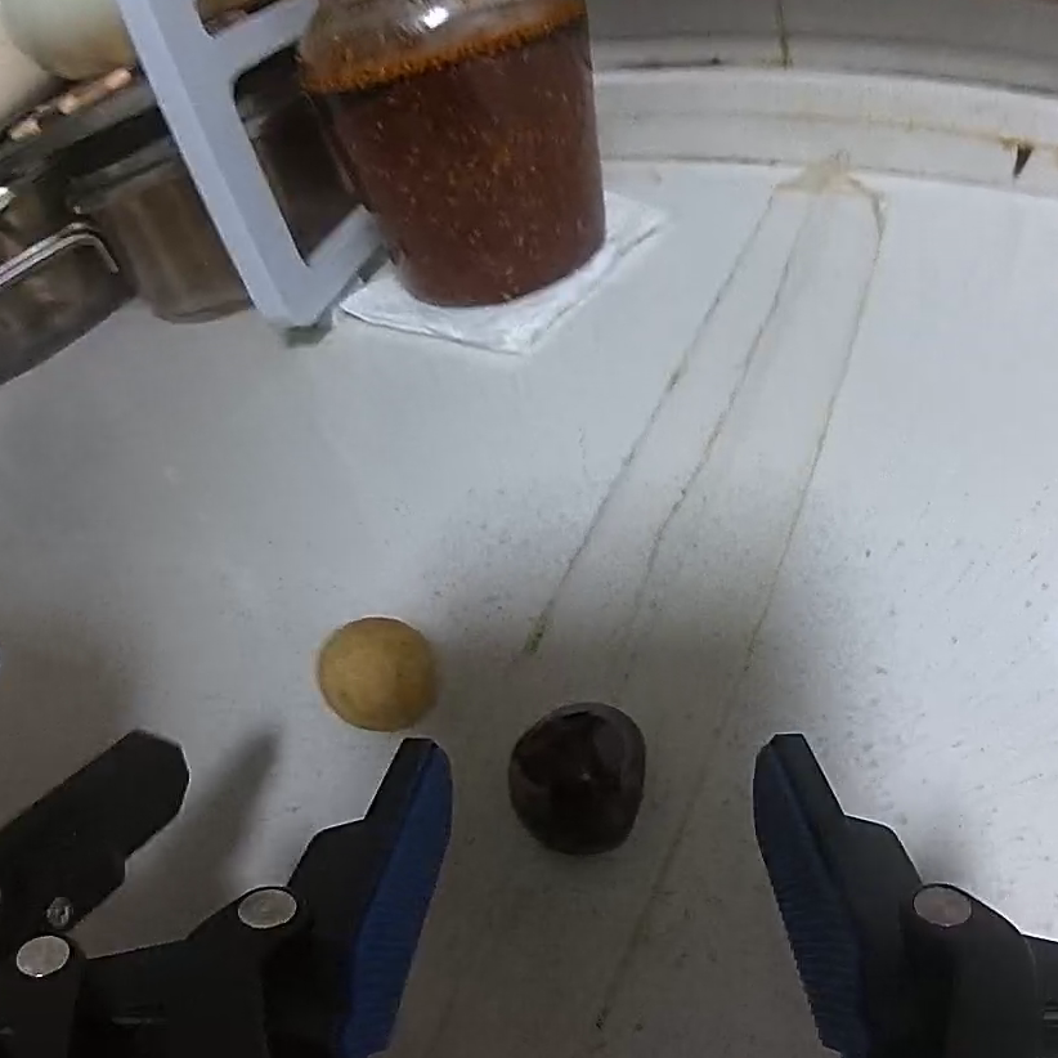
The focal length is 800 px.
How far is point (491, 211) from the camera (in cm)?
25.1
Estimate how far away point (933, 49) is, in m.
0.270
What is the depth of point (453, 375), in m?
0.263
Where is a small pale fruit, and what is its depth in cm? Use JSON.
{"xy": [377, 675], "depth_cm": 16.0}
